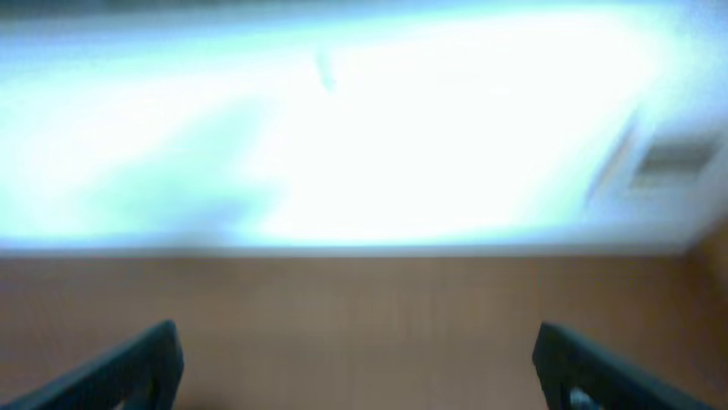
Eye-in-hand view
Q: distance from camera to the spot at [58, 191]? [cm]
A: Somewhere near 55.5cm.
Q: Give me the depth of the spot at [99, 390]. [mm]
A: About 66mm from the camera.
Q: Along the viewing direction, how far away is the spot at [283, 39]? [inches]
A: 13.7in from the camera.
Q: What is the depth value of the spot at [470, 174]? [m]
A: 0.493m, roughly.
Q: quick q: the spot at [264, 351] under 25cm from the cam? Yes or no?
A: no
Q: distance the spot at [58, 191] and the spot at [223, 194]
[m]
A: About 0.256m apart.
